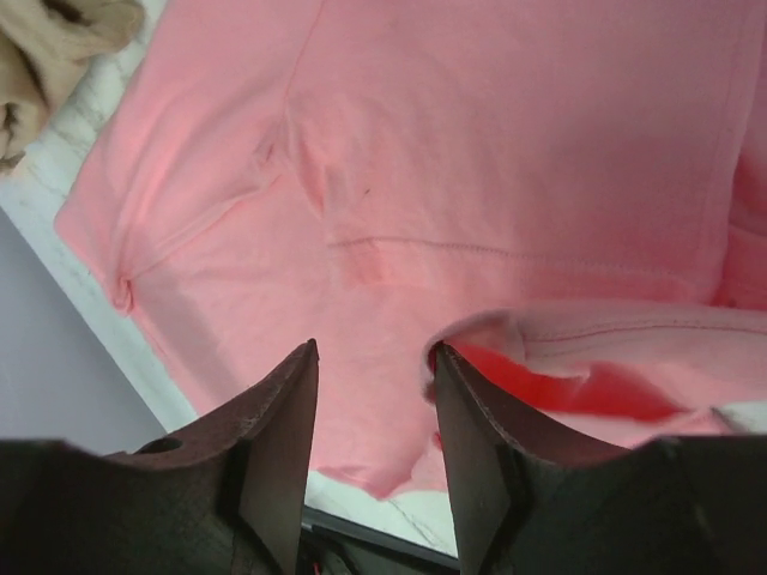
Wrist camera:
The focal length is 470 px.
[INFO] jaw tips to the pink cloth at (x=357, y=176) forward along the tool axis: 93 mm
